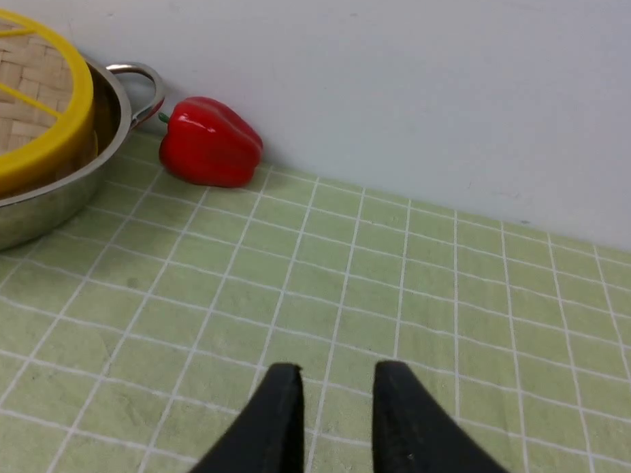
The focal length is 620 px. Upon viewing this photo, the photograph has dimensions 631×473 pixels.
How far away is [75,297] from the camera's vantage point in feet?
1.488

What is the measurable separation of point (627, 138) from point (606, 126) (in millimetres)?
24

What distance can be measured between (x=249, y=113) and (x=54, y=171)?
0.673ft

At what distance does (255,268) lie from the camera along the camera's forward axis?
51.2 cm

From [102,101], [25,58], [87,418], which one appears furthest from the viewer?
[102,101]

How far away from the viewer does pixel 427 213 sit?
62.0cm

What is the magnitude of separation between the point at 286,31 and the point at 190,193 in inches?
6.62

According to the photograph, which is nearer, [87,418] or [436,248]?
[87,418]

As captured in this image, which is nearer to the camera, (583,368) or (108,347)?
(108,347)

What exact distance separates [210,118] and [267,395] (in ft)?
1.560

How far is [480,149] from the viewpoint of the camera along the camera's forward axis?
0.586 m

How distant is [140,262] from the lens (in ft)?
1.616

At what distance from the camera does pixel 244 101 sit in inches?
23.35

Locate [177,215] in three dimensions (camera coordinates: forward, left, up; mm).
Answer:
(544, 121, 19)

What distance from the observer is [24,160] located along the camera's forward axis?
1.425 ft

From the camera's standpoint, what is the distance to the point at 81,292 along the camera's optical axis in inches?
18.02

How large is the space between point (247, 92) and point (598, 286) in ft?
1.242

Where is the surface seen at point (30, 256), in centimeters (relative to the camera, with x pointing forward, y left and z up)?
(47.3, 21.6, -1.6)

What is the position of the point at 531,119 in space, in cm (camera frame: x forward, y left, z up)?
(55.9, -19.4, 10.6)

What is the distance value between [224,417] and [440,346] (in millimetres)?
181

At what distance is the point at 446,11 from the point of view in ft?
1.668

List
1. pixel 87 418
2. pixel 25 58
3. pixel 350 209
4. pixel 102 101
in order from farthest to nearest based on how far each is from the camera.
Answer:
pixel 350 209
pixel 102 101
pixel 25 58
pixel 87 418

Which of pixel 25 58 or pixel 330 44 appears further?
pixel 330 44
